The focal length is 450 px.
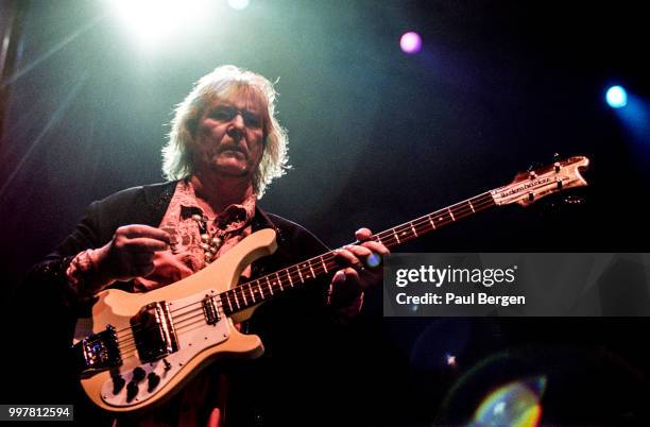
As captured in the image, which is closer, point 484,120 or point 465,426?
point 465,426

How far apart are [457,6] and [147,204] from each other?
7.03ft

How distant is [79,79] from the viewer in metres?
2.73

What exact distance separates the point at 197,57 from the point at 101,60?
574 mm

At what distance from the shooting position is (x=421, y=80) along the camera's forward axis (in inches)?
109

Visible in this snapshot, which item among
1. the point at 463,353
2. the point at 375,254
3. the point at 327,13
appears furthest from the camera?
the point at 327,13

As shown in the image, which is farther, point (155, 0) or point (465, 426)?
point (155, 0)

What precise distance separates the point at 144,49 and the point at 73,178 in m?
0.91

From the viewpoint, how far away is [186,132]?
8.32ft

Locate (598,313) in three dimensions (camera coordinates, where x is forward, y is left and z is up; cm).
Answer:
(235, -143, -52)

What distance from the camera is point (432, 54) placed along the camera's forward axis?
2773 mm

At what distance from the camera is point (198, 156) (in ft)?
7.81

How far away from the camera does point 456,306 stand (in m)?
2.33

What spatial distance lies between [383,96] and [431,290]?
1213 millimetres

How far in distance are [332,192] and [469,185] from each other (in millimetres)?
806

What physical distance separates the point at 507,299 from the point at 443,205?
0.62 metres

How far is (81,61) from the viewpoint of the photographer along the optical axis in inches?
108

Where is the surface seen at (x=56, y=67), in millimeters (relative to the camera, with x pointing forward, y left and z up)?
(2729, 1623, 884)

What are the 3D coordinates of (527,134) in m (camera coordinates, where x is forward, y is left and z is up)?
(2.68, -1.20, 0.47)

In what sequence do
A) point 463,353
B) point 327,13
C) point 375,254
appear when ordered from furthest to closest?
point 327,13, point 463,353, point 375,254

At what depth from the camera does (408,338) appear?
8.08ft

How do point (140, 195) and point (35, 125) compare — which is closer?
point (140, 195)

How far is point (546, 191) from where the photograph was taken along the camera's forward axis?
6.41 ft
